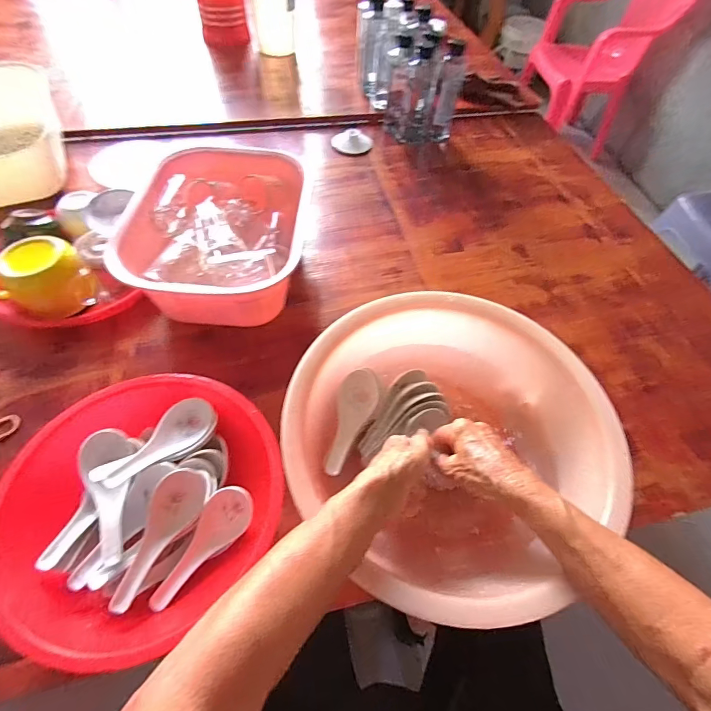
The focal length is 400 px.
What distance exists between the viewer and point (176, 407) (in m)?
0.433

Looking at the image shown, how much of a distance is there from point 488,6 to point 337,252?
2.311 meters

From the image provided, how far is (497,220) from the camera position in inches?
28.98

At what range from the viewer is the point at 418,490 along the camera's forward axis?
39.4cm

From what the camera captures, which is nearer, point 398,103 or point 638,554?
point 638,554

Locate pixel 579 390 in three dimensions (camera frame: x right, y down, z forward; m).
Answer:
(0.237, 0.037, 0.421)

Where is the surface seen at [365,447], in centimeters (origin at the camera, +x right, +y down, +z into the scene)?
(1.2, 10.7, 46.1)

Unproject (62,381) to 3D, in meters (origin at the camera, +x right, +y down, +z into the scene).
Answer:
(-0.373, 0.033, 0.507)

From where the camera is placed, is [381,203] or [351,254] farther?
[381,203]

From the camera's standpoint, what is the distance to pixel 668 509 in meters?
0.458

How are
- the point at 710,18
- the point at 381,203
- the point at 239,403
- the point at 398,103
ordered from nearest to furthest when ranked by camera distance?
1. the point at 239,403
2. the point at 381,203
3. the point at 398,103
4. the point at 710,18

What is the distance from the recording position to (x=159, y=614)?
14.15 inches

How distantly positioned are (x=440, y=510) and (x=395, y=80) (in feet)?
2.658

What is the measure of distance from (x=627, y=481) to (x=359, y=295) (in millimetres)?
408

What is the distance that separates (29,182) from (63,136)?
143 millimetres

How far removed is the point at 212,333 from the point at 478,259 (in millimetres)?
439

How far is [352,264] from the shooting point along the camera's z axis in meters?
0.643

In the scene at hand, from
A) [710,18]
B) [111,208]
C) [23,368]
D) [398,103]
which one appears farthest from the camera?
[710,18]

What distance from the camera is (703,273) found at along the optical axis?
1095 millimetres

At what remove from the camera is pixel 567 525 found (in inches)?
12.09

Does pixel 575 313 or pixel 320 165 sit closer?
pixel 575 313

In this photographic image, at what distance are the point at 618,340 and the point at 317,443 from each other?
48.2 centimetres

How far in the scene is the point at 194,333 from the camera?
0.566 m
